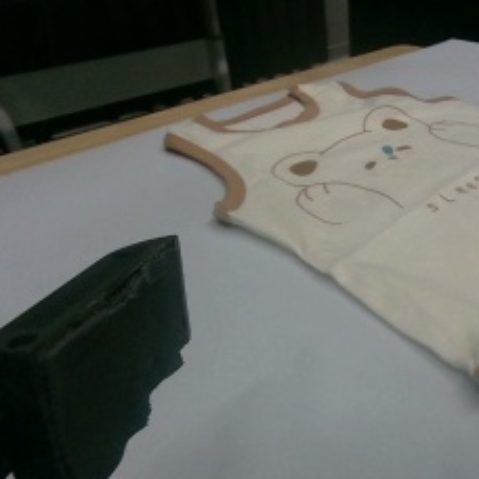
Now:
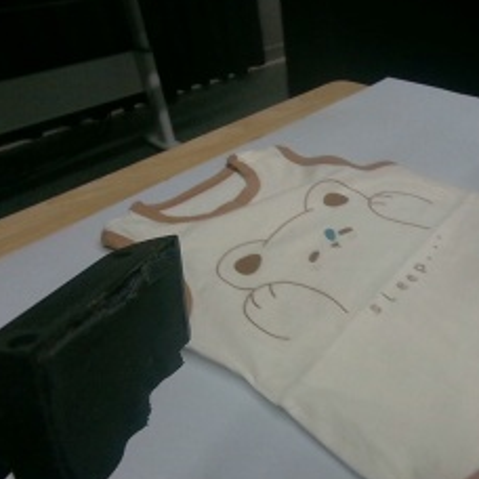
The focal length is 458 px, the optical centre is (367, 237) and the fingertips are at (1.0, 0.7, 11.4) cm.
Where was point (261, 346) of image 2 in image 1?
[312, 227]
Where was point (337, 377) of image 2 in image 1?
[389, 255]
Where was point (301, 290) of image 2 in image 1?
[356, 190]
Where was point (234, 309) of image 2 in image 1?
[286, 199]
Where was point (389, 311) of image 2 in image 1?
[447, 210]
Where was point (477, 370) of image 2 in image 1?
out of view
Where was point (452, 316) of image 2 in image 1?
out of view
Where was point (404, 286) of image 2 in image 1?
[463, 191]
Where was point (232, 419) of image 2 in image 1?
[278, 283]
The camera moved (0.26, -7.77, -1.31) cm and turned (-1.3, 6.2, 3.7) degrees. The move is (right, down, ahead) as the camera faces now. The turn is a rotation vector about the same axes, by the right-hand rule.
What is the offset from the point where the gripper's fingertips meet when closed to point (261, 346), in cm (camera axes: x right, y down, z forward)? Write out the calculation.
Match in image 1: (312, 227)
Lens distortion: small
Corrected for the turn = (312, 227) rotated by (1.3, -6.2, -3.7) degrees = (260, 222)
Disparity in y = 222 - 346 = -124 px
Pixels from centre = 222 - 237 = -15 px
Depth = (focal length · move down - pixels from centre · move ahead) / disparity = (458 · (-7.77) - (-15) · (-1.31)) / (-124) = (-3558.66 - 19.65) / (-124) = -3578.31 / (-124) = 28.9 cm
Right of the camera = (x - centre x) · depth / focal length = (261 - 367) · 28.9 / 458 = -6.7 cm
Down from the camera = (y - centre y) · depth / focal length = (346 - 237) · 28.9 / 458 = 6.9 cm
Offset = (right, down, depth) - fingertips = (-6.7, 6.9, 28.9) - (1.0, 0.7, 11.4) = (-7.7, 6.2, 17.5) cm
If I closed now, would that point be between the fingertips? no
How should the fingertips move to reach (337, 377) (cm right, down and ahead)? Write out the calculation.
Match in image 1: (389, 255)
Lens distortion: small
Corrected for the turn = (389, 255) rotated by (1.3, -6.2, -3.7) degrees = (340, 245)
Disparity in y = 245 - 377 = -132 px
Pixels from centre = 245 - 237 = 8 px
Depth = (focal length · move down - pixels from centre · move ahead) / disparity = (458 · (-7.77) - 8 · (-1.31)) / (-132) = (-3558.66 - (-10.48)) / (-132) = -3548.18 / (-132) = 26.9 cm
Right of the camera = (x - centre x) · depth / focal length = (337 - 367) · 26.9 / 458 = -1.8 cm
Down from the camera = (y - centre y) · depth / focal length = (377 - 237) · 26.9 / 458 = 8.2 cm
Offset = (right, down, depth) - fingertips = (-1.8, 8.2, 26.9) - (1.0, 0.7, 11.4) = (-2.8, 7.5, 15.5) cm
If I closed now, would that point be between the fingertips? no
